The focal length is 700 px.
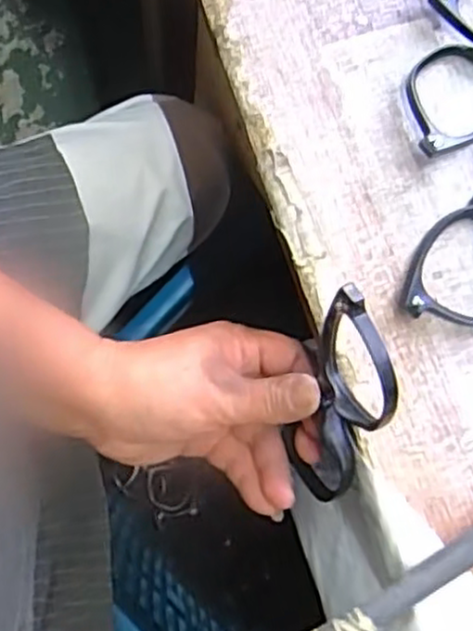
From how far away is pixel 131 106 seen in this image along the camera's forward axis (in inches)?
21.78

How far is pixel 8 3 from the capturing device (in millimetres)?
1055

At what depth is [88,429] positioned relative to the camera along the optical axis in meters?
0.337

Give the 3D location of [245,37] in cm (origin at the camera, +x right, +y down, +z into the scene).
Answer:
(0.5, -13.9, 33.1)

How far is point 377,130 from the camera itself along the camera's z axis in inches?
13.19

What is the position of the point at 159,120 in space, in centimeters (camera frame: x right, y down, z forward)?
(-6.0, -15.4, 52.8)

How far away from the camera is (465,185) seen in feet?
1.111

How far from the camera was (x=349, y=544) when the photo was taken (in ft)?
1.239

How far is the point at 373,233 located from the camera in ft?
1.089

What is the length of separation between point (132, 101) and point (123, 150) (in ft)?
0.283

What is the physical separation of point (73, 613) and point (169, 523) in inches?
16.02

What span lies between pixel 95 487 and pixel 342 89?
14.05 inches

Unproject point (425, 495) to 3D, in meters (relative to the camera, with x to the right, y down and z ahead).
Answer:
(0.081, 0.075, 0.326)

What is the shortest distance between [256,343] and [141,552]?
2.008 ft

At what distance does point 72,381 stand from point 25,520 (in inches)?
3.94

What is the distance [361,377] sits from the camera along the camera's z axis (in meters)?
0.327

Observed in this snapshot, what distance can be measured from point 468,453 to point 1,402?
8.29 inches

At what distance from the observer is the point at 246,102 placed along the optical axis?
0.331 m
